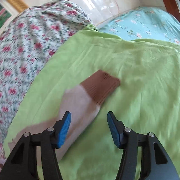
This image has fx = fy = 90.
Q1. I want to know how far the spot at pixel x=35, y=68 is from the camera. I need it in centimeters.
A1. 33.9 cm

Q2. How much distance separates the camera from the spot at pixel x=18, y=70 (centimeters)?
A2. 29.8 cm

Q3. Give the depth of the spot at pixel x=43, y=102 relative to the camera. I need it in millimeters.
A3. 266 mm

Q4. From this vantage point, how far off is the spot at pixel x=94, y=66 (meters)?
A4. 0.236 m

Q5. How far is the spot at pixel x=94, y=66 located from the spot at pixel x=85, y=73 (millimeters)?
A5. 32 mm

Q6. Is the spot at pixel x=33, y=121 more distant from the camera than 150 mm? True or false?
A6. true

